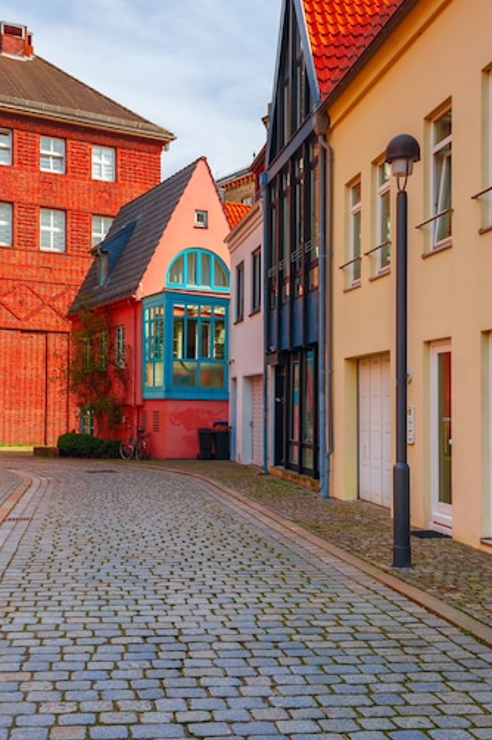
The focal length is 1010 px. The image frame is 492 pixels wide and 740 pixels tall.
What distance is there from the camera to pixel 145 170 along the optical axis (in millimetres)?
39918

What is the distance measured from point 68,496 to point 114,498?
0.89 meters

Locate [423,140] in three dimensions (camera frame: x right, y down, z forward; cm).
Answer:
(213, -274, 1210)

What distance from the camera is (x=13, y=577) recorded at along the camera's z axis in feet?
26.7

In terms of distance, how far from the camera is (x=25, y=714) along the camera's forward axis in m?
4.52

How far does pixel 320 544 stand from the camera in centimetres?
1018

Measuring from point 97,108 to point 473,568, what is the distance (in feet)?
112

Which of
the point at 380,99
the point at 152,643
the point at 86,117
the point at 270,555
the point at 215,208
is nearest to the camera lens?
the point at 152,643

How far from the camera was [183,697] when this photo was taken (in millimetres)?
4833

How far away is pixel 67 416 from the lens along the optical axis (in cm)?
3714

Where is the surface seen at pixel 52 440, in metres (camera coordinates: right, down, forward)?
(-7.13, 2.57, 36.91)

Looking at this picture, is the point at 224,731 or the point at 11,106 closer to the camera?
the point at 224,731

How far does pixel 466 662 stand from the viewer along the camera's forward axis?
18.2 ft

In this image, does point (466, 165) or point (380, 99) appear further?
point (380, 99)

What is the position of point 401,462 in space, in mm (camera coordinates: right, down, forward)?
(1399, 829, 9086)

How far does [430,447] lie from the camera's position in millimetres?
11849

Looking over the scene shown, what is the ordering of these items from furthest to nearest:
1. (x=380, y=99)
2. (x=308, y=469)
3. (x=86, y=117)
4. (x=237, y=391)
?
1. (x=86, y=117)
2. (x=237, y=391)
3. (x=308, y=469)
4. (x=380, y=99)

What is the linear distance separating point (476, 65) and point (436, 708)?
25.1ft

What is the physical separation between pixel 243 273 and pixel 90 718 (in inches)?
845

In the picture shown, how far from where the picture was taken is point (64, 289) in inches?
1470

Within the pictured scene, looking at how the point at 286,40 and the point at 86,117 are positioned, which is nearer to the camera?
the point at 286,40

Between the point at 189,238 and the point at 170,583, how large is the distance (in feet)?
77.1

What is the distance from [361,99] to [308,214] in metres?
3.49
